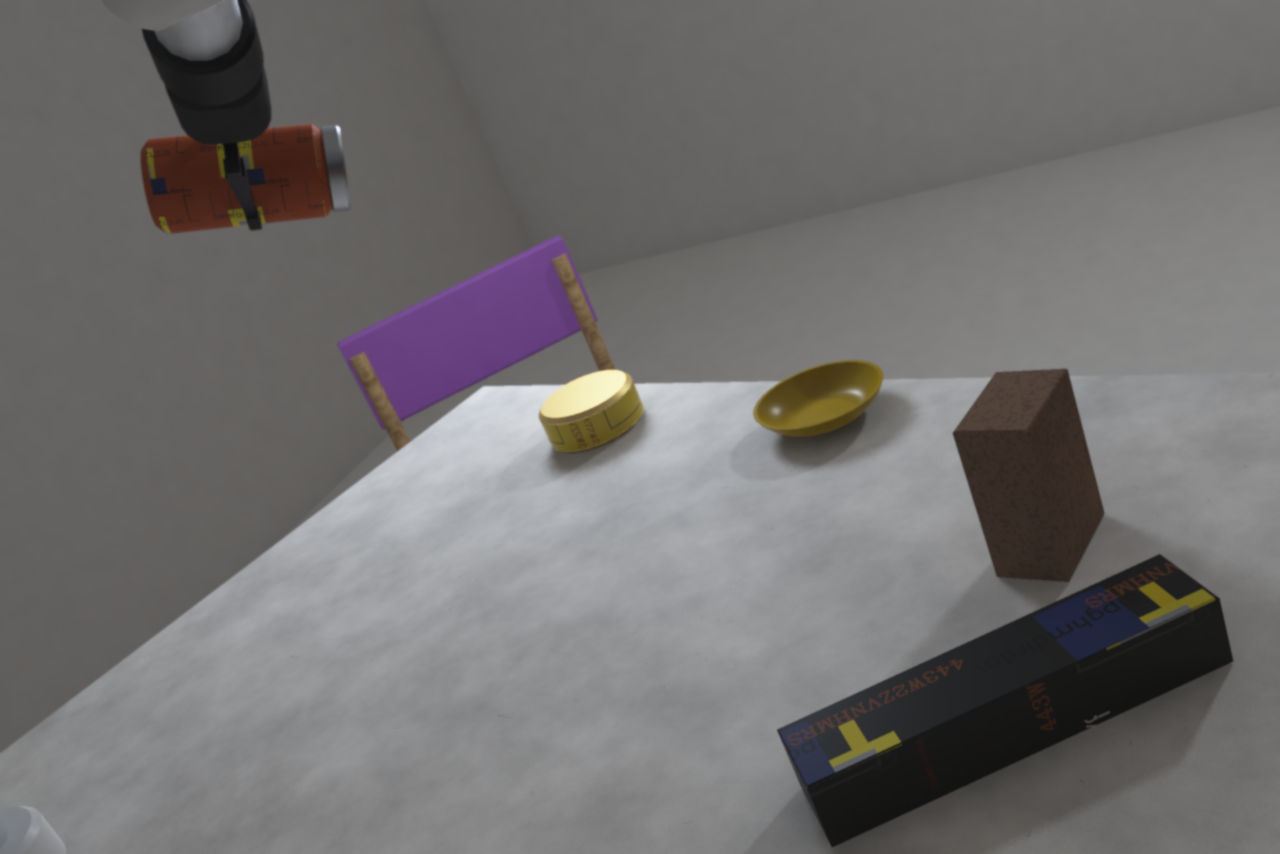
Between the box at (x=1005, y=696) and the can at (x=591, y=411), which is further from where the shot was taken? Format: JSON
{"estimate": "can"}
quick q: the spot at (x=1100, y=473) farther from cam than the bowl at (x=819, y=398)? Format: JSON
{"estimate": false}
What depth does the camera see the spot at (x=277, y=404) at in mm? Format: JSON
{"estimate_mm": 3720}
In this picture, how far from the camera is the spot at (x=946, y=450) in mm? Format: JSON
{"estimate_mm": 766}
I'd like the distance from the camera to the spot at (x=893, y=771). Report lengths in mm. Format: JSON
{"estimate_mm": 503}
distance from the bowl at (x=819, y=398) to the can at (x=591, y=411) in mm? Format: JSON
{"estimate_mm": 187}
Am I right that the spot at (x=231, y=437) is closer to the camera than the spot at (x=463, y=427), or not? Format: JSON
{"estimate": false}
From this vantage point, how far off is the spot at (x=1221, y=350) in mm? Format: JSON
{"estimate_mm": 2574}
